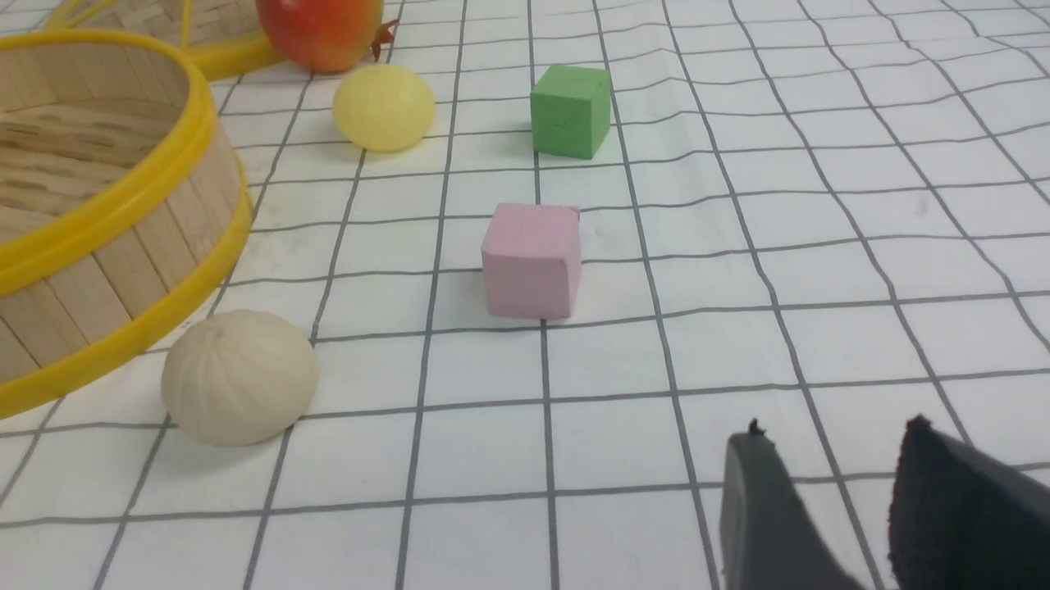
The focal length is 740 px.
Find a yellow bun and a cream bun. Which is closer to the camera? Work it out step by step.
Yellow bun: pixel (384, 106), depth ≈ 39.2 cm
Cream bun: pixel (239, 376), depth ≈ 25.3 cm
Depths: 25.3 < 39.2
Answer: cream bun
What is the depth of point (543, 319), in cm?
30.9
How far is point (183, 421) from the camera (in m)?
0.26
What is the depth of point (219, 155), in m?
0.34
